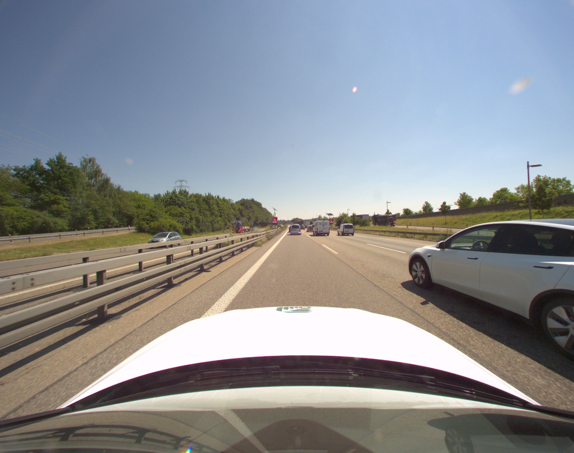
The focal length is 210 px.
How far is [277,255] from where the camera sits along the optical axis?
11144mm

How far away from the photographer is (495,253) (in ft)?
11.3

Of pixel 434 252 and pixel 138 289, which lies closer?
pixel 138 289

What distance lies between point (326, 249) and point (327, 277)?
771cm

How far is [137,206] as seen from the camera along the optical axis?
69.2 metres

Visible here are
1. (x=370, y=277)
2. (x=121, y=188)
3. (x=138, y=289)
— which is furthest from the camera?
(x=121, y=188)

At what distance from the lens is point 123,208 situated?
193 feet

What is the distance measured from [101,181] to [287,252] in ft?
210

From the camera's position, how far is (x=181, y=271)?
18.5ft

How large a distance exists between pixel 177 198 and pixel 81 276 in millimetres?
63639

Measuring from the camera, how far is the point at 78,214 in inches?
1871

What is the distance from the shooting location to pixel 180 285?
5.65 m

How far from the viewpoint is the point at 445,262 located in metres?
4.22

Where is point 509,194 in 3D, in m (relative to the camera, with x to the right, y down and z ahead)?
(62.61, -8.55, 61.66)

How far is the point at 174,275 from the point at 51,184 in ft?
209

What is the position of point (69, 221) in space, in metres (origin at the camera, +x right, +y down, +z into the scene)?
(-45.08, -0.84, 43.78)

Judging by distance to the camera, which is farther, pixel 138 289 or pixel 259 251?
pixel 259 251

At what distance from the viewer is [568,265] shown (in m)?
2.49

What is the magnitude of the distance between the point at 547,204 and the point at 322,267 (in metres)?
36.4

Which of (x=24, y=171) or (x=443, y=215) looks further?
(x=443, y=215)

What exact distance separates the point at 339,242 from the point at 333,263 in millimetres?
10828

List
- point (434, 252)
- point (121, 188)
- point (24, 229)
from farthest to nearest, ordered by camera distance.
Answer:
point (121, 188) > point (24, 229) > point (434, 252)

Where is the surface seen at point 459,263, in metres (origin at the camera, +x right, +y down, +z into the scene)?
(3.15, 0.71, 4.02)
